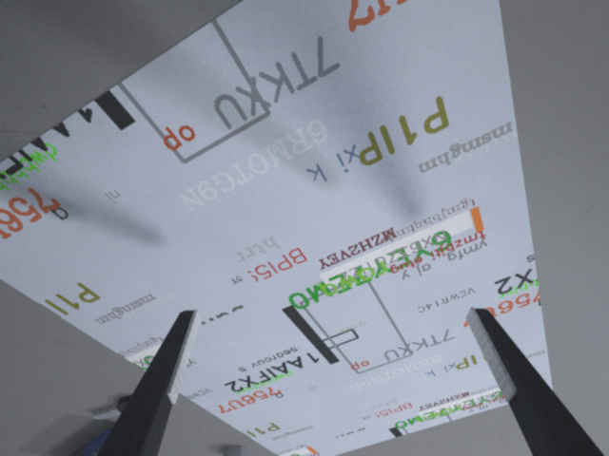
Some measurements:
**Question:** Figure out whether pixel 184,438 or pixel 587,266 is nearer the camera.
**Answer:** pixel 587,266

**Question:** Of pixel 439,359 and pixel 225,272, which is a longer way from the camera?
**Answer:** pixel 439,359

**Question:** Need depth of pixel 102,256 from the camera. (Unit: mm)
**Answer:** approx. 140 mm

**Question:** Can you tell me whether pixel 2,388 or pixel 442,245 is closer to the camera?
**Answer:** pixel 442,245

